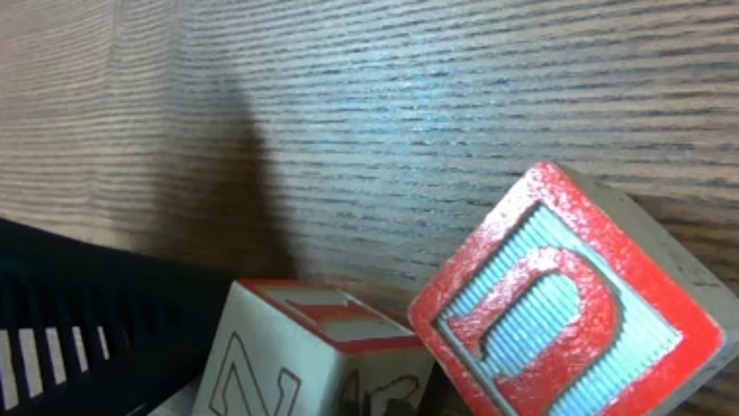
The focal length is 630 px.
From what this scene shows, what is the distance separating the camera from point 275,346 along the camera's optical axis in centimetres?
10.5

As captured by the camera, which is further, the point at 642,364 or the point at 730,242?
the point at 730,242

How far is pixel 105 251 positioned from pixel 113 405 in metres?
0.033

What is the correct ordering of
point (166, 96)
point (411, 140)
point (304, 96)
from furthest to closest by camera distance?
point (166, 96) → point (304, 96) → point (411, 140)

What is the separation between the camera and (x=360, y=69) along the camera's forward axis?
0.140m

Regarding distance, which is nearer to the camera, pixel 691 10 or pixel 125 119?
pixel 691 10

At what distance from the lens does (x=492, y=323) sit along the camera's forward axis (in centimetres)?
8.1

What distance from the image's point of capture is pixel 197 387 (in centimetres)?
16.3

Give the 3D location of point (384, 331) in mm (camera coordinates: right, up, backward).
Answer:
(3, -22, -114)

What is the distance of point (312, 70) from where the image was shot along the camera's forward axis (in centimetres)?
15.0

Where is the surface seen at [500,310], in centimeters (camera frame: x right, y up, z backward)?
(1.7, -1.3, -8.0)

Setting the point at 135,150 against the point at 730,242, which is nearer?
the point at 730,242

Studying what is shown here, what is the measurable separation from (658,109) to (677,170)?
10 mm

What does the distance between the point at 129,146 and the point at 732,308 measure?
173 mm

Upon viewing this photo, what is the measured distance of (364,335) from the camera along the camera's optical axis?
10.8cm

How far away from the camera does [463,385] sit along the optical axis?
82 mm

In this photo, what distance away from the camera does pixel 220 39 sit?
173 millimetres

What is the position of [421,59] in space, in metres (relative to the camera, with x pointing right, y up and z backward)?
(0.011, 0.031, -0.130)

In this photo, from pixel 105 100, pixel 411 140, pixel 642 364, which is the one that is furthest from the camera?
pixel 105 100

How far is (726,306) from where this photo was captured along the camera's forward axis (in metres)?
0.077

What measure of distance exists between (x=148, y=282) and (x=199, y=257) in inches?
1.23

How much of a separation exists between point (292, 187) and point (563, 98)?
6.7 centimetres

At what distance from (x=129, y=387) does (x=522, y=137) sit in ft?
0.295
